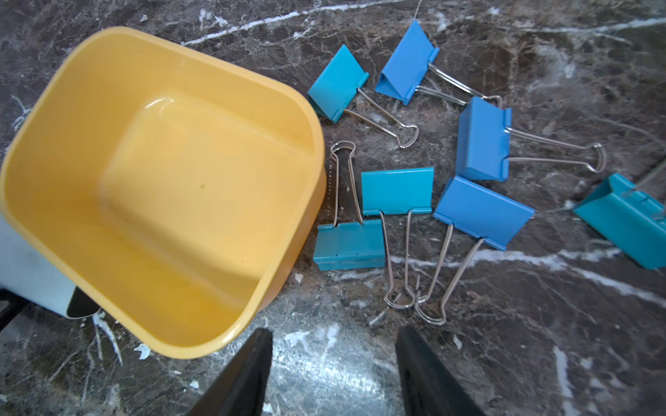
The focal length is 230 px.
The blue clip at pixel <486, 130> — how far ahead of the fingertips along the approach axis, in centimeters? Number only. 10.9
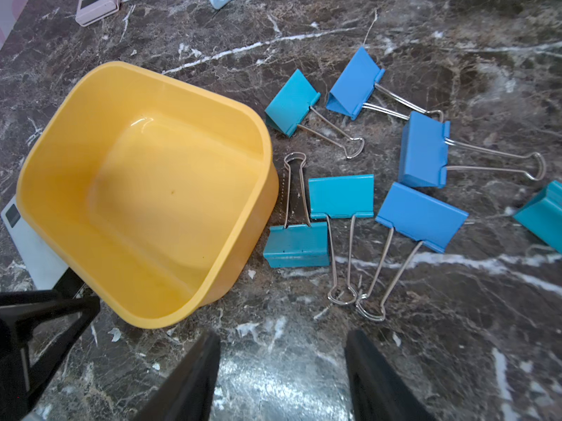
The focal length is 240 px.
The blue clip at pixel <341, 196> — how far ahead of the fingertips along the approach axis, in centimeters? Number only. 11.5
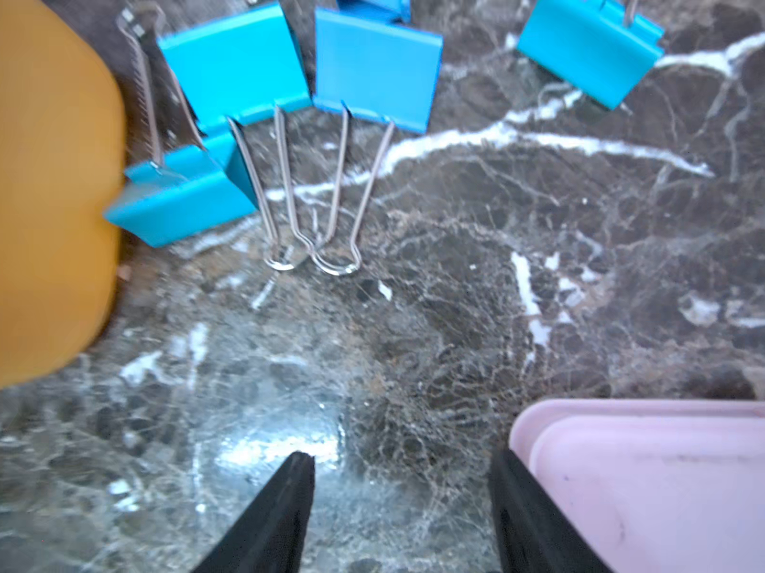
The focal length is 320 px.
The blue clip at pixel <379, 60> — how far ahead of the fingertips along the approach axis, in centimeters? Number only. 9.2
